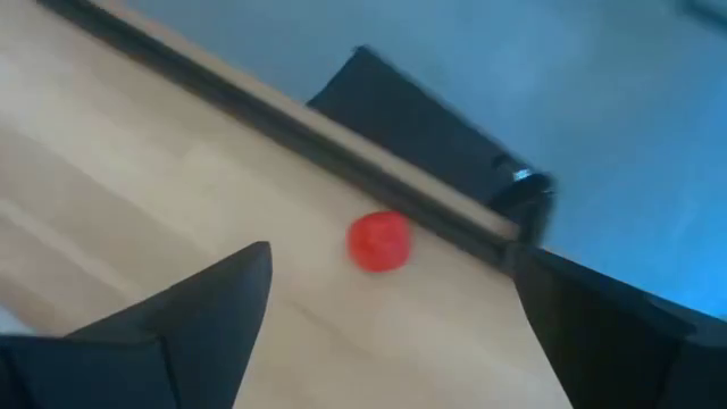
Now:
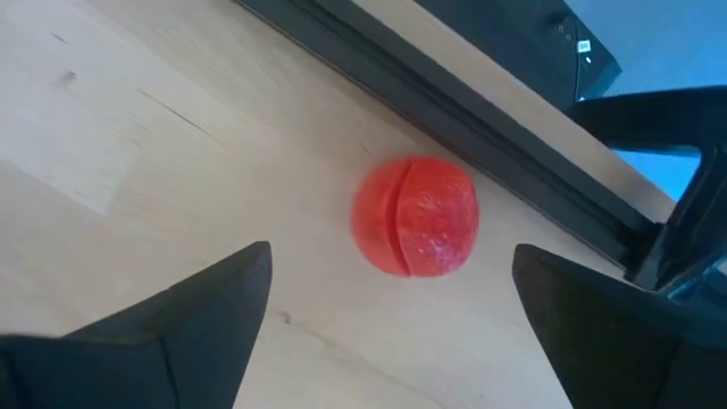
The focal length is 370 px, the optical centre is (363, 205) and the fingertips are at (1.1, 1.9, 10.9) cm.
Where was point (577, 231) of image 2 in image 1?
[469, 248]
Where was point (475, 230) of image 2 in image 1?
[409, 246]
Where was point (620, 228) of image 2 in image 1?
[492, 246]
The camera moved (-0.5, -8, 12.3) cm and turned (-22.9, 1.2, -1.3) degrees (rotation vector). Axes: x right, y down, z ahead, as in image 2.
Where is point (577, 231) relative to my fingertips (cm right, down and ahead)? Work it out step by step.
Match in image 1: (469, 248)
Lens distortion: small
Corrected for the turn = (469, 248) rotated by (22.9, -1.2, 1.3) degrees = (465, 100)
Parallax in y = 100 - 231 = -131 px
Pixels from centre = 100 - 205 = -105 px
Depth = (focal length * move down - pixels from centre * move ahead) / parallax = (370 * (-8) - (-105) * 12.3) / (-131) = (-2960 - (-1291.5)) / (-131) = -1668.5 / (-131) = 12.7 cm
Right of the camera = (x - centre x) * depth / focal length = (577 - 363) * 12.7 / 370 = 7.3 cm
Down from the camera = (y - centre y) * depth / focal length = (231 - 205) * 12.7 / 370 = 0.9 cm
Offset = (right, down, depth) - fingertips = (7.3, 0.9, 12.7) - (1.1, 1.9, 10.9) = (6.2, -1.0, 1.8) cm
Is that point where the fingertips would close? no
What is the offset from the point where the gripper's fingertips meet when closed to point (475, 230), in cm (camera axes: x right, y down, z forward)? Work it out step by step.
Match in image 1: (409, 246)
Lens distortion: small
Corrected for the turn = (409, 246) rotated by (22.9, -1.2, 1.3) degrees = (403, 96)
Parallax in y = 96 - 230 = -134 px
Pixels from centre = 96 - 205 = -109 px
Depth = (focal length * move down - pixels from centre * move ahead) / parallax = (370 * (-8) - (-109) * 12.3) / (-134) = (-2960 - (-1340.7)) / (-134) = -1619.3 / (-134) = 12.1 cm
Right of the camera = (x - centre x) * depth / focal length = (475 - 363) * 12.1 / 370 = 3.7 cm
Down from the camera = (y - centre y) * depth / focal length = (230 - 205) * 12.1 / 370 = 0.8 cm
Offset = (right, down, depth) - fingertips = (3.7, 0.8, 12.1) - (1.1, 1.9, 10.9) = (2.6, -1.1, 1.2) cm
Is that point where the fingertips would close? maybe
